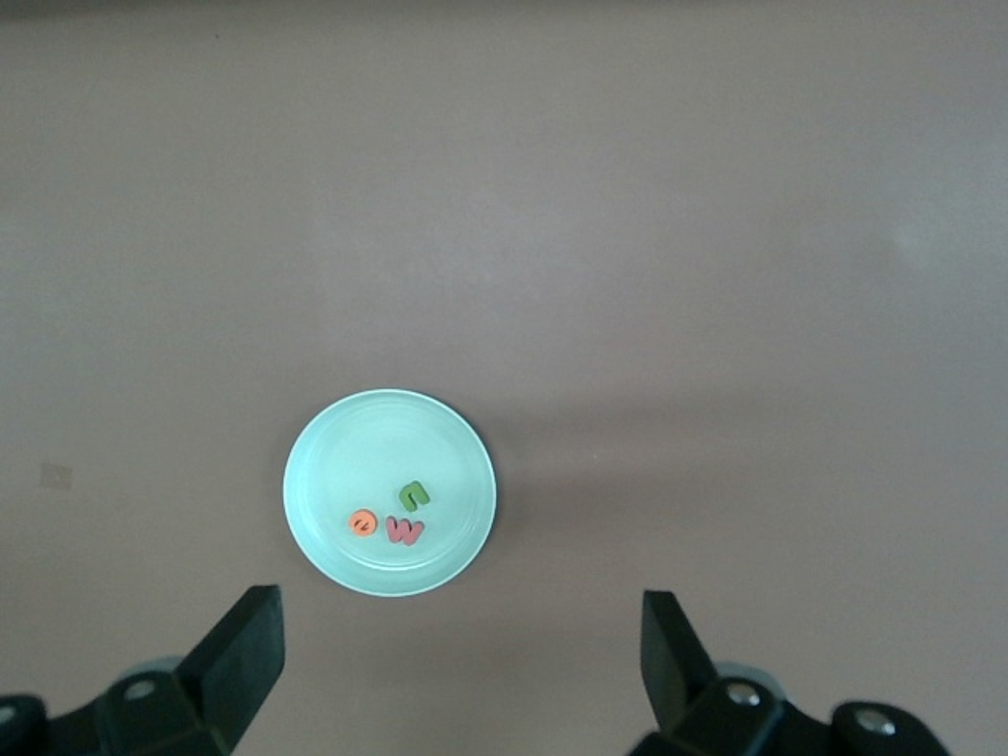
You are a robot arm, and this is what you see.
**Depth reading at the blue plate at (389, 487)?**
approx. 59 centimetres

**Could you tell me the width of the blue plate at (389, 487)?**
approx. 20 centimetres

